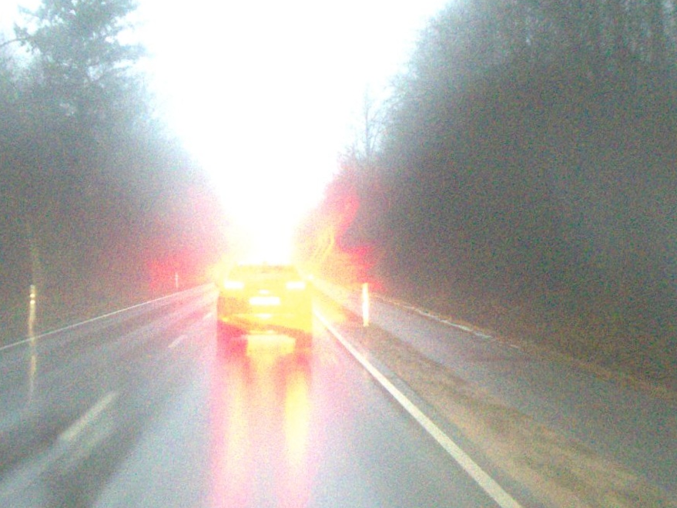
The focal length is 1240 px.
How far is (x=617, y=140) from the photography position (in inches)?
1657

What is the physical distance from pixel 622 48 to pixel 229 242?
1711cm

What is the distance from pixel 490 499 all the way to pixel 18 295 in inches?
976

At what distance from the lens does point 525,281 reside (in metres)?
45.1

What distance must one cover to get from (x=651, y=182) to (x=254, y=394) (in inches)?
728

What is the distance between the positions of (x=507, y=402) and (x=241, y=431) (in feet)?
25.8

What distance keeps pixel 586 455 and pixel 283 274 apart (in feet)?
37.0

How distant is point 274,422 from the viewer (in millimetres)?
21502

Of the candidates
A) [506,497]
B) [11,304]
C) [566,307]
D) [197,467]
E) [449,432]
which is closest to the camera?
[506,497]

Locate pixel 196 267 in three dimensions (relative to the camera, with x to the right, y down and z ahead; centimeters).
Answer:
(-246, 23, 2149)

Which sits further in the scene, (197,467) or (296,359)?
(296,359)

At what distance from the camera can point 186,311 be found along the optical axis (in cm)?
2135

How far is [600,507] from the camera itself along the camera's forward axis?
819 centimetres

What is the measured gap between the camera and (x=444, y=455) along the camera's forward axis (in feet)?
34.5

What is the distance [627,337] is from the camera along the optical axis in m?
31.8

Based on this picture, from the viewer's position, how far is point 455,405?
14.4m

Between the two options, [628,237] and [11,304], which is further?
[628,237]

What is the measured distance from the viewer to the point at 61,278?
32.0 m

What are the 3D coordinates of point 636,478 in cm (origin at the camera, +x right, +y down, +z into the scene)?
(229, 164, 965)

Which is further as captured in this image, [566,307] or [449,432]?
[566,307]

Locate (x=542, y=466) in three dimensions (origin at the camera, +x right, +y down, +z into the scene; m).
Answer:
(1.58, 1.57, 9.69)

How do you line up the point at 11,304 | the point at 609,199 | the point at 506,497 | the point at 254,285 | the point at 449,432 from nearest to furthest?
the point at 506,497, the point at 449,432, the point at 254,285, the point at 11,304, the point at 609,199

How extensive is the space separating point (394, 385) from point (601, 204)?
2438 cm
